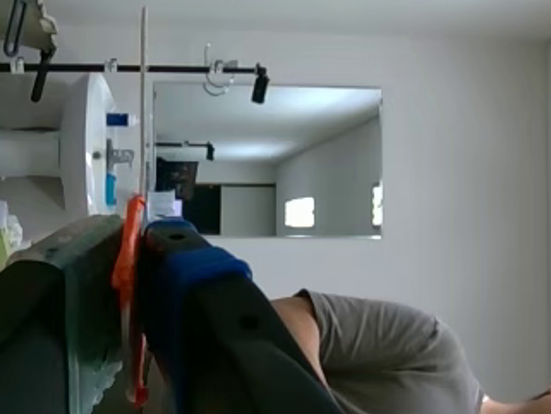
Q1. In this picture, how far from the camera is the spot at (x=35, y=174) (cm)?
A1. around 224 centimeters

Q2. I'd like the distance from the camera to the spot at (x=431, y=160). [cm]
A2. around 253 centimeters

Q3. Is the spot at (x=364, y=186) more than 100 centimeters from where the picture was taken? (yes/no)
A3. yes

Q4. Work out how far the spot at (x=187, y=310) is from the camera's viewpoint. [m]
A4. around 0.10 meters

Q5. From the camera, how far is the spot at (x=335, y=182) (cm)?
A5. around 275 centimeters

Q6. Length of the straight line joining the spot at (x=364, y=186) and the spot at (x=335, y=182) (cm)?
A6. around 18 centimeters

